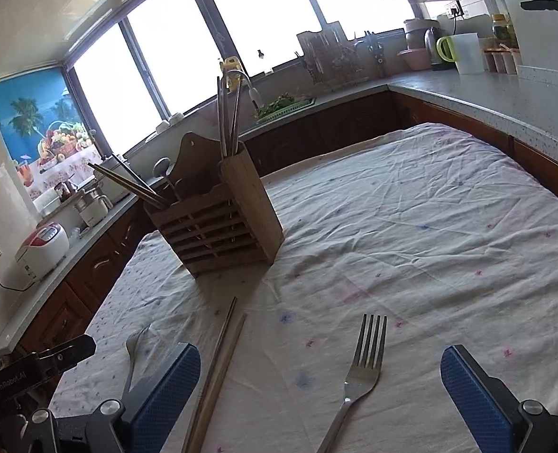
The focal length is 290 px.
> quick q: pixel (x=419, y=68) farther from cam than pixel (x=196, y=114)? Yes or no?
No
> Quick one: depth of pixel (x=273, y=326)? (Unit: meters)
0.266 m
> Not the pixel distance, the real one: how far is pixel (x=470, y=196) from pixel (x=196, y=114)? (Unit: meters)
1.925 m
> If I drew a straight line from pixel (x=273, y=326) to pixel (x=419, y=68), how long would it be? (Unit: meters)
1.635 m
